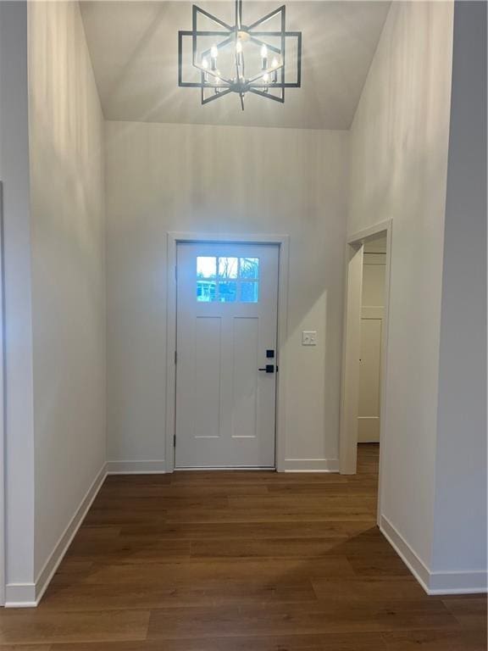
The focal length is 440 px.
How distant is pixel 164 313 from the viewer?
3.63 metres

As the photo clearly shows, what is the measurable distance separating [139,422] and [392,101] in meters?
3.04

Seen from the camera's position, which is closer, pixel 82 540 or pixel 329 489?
pixel 82 540

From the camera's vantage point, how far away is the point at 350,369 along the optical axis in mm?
3688

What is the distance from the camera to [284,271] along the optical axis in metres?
3.69

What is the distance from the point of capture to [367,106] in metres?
3.26

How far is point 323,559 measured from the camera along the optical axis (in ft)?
8.25

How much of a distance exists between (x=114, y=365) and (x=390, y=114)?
278 centimetres

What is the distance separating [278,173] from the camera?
3.62m

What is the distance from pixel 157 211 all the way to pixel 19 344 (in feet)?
6.20

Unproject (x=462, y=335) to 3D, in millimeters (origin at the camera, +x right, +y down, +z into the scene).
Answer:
(1092, 49, 2182)

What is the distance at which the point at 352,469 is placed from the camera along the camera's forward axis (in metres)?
3.75

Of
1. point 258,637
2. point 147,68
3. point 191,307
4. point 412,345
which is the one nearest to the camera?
point 258,637

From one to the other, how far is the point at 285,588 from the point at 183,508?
108 cm

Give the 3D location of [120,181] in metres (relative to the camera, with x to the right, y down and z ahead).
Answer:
(-1.00, -1.17, 3.54)

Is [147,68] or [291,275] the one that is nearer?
[147,68]

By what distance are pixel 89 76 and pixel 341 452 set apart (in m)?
3.49

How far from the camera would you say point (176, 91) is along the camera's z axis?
328 cm

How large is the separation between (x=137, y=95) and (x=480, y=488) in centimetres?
346

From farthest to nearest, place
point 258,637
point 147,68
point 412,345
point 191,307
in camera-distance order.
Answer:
point 191,307
point 147,68
point 412,345
point 258,637

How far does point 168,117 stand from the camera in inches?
136

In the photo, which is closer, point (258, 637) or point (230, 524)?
point (258, 637)

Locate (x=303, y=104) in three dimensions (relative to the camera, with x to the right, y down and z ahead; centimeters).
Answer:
(47, -173, 342)
